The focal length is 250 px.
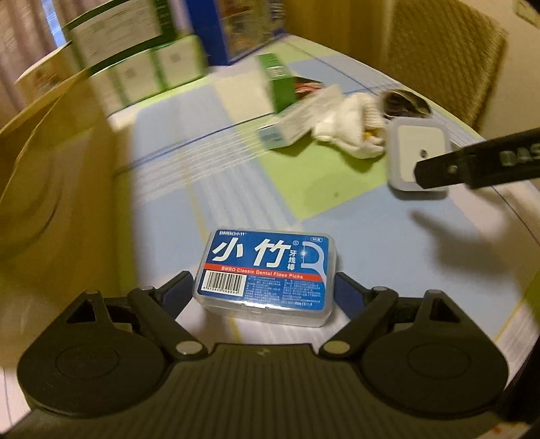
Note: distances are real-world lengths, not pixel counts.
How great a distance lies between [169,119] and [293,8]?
0.576 m

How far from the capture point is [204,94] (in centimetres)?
38.5

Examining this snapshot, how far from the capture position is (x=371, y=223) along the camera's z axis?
0.191 m

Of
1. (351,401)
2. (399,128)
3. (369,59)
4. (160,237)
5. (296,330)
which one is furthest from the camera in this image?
(369,59)

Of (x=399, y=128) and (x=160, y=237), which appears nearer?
(x=399, y=128)

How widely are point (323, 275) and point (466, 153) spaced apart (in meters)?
0.101

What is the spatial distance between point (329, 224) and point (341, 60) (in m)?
0.412

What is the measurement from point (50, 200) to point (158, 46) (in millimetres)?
385

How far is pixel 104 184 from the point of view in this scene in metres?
0.237

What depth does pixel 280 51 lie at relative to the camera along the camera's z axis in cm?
49.3

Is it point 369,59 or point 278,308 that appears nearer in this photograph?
point 278,308

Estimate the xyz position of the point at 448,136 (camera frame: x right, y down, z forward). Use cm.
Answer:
(16.8, -6.9, 17.4)

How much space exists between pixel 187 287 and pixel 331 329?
0.092 metres

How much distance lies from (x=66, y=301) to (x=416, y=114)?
1.013 feet

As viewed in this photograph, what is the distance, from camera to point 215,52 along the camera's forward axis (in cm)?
44.7

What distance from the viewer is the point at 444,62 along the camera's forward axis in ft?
1.698

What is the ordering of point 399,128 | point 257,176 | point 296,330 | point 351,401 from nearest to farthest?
point 351,401, point 296,330, point 399,128, point 257,176

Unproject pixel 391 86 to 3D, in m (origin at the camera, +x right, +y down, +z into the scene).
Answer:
(0.216, -0.214, 0.346)

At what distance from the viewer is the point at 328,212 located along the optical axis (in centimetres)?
20.4

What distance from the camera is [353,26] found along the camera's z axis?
67.7cm

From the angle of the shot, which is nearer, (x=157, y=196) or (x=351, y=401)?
(x=351, y=401)

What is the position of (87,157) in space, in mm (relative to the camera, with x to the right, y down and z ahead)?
(-179, -57, 207)

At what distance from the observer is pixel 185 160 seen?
275 mm
